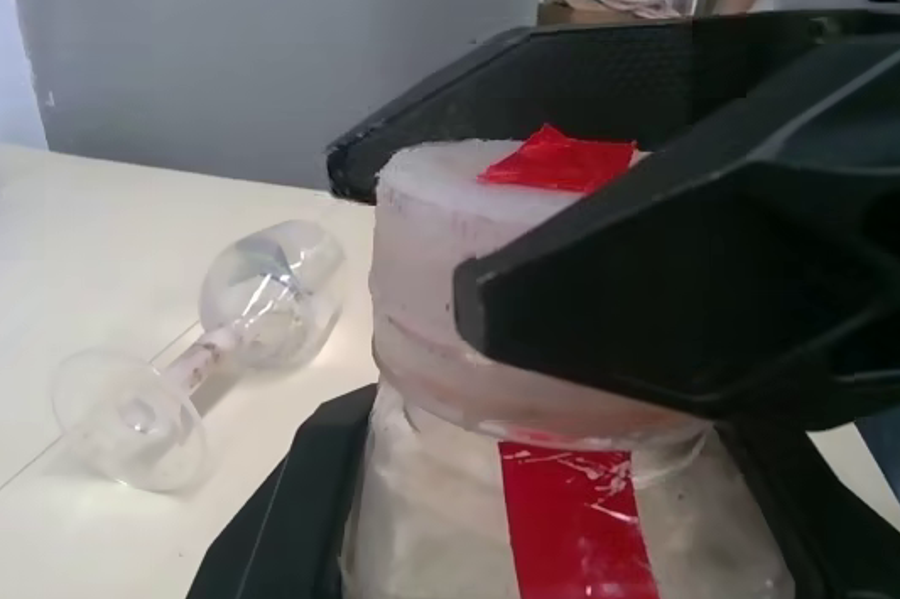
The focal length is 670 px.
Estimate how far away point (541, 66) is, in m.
0.08
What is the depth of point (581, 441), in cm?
6.6
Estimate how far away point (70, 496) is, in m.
0.28
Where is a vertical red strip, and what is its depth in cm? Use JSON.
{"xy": [590, 598], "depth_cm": 5.7}
